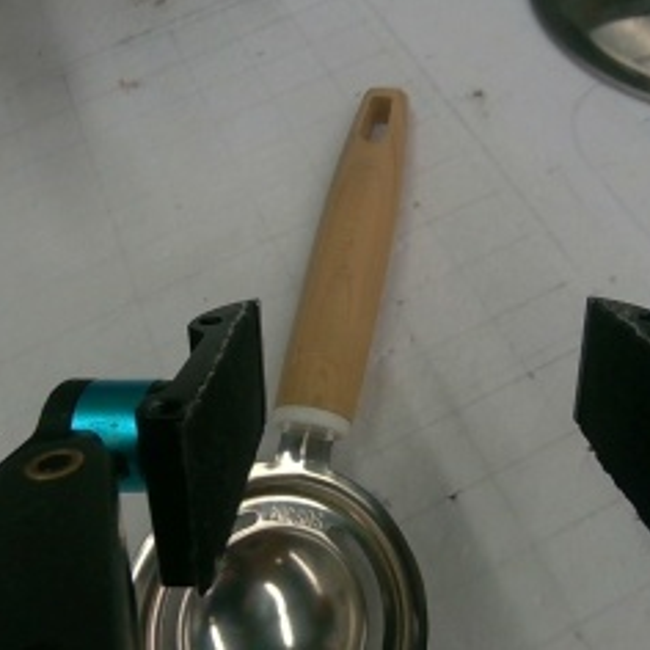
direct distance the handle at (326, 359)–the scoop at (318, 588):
5.4 centimeters
